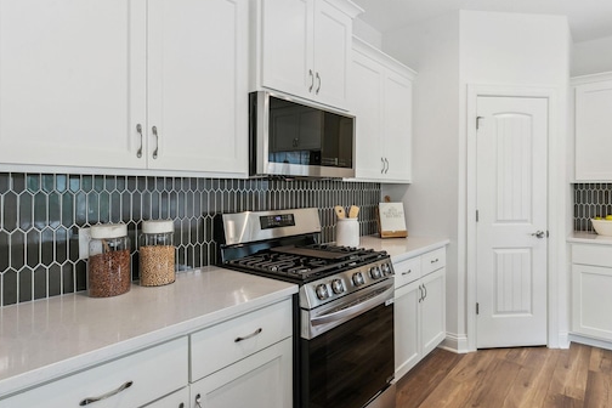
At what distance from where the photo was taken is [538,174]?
2942 mm

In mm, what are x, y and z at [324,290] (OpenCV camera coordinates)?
(86, 376, 1659)

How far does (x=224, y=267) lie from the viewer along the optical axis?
194 centimetres

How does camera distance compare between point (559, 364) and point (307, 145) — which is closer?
point (307, 145)

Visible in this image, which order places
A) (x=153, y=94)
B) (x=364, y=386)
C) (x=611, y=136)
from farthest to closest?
1. (x=611, y=136)
2. (x=364, y=386)
3. (x=153, y=94)

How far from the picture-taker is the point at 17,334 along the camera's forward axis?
3.69 feet

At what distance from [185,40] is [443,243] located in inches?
90.9

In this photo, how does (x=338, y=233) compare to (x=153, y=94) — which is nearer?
(x=153, y=94)

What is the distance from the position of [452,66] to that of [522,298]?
6.48 ft

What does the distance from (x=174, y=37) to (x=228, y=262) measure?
41.5 inches

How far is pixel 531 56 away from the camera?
9.65 feet

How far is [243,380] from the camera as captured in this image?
1410 mm

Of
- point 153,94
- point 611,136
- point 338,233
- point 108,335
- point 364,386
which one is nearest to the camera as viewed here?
point 108,335

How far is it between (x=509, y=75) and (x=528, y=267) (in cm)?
157

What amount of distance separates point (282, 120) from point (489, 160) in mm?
1947

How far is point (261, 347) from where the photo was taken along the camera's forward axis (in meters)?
1.46

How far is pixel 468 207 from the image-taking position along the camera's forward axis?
2.99 metres

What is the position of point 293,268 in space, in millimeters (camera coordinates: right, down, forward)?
(-54, 294, 1742)

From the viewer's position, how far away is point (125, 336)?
107 cm

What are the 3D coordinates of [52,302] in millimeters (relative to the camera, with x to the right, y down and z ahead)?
(-892, 348, 1420)

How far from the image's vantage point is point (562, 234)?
9.62 ft

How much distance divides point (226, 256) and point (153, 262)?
0.44 metres

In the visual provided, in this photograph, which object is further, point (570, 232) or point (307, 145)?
point (570, 232)
